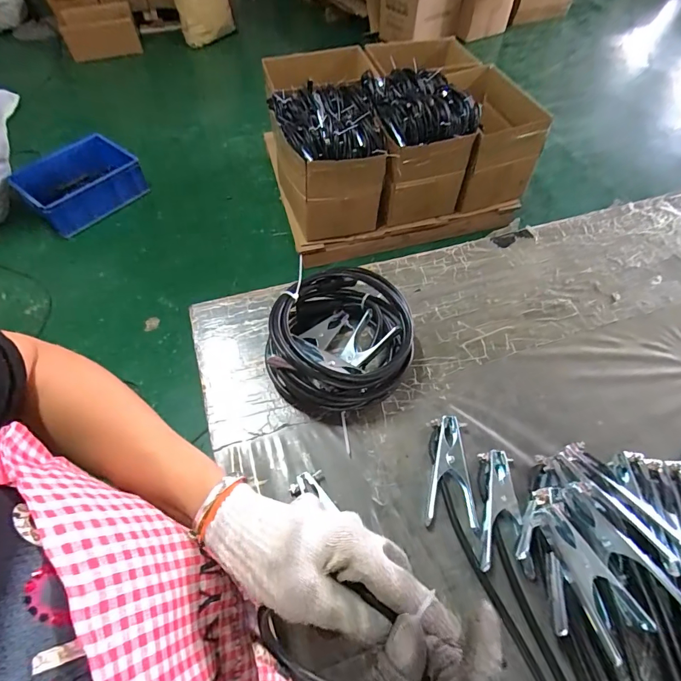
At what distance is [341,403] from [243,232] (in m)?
1.419

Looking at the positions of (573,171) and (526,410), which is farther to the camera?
(573,171)

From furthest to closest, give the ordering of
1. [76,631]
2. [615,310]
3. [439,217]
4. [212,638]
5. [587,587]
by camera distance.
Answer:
[439,217], [615,310], [587,587], [212,638], [76,631]

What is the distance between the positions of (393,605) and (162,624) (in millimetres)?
128

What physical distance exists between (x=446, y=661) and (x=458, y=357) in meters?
0.420

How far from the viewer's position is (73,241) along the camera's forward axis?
177.6cm

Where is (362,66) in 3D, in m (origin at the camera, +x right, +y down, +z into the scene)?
(0.092, -1.168, 1.709)

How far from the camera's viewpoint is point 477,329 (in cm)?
62.2

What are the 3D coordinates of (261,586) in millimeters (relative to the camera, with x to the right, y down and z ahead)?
(-46, 142, 233)

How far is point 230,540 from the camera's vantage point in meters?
0.243

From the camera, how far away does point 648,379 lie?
1.893 feet

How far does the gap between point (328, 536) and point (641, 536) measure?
36.6 centimetres

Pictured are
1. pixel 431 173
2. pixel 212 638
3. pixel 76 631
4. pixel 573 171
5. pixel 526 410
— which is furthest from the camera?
pixel 573 171

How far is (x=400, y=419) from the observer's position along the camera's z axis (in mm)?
543

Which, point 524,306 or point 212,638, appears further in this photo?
point 524,306

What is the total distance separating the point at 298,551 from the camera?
0.237 metres

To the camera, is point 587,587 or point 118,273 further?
point 118,273

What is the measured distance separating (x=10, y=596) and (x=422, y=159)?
1.453m

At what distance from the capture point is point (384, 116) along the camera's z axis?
1.406 meters

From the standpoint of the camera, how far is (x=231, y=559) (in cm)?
24.1

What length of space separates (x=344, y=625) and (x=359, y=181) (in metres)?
1.360

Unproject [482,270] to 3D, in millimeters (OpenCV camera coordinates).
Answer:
(243, -121, 687)

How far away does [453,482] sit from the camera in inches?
19.37
